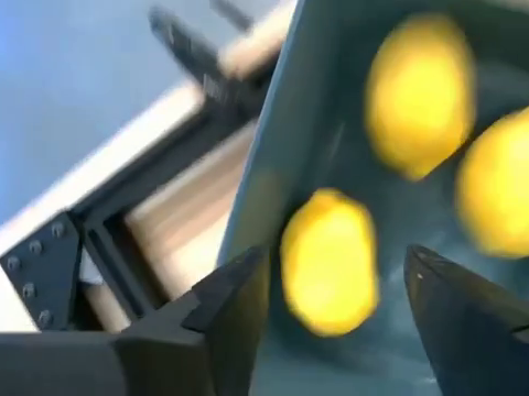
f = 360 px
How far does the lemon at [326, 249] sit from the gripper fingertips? 2.2 in
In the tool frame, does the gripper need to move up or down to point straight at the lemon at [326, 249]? down
